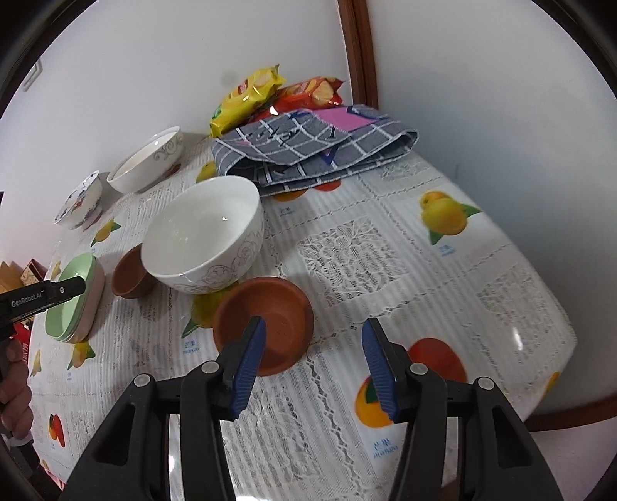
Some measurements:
Along the optical axis, point 455,229 is offset behind point 219,362 by 13.0cm.
The real-world distance between point 455,229 and point 514,261 is approximately 7.4cm.
Point 514,261 has a depth from the camera of 17.4cm.
The distance from the camera to point 503,253 comes out to 18.1cm.
The camera sees point 409,241 at a depth of 21.2cm.
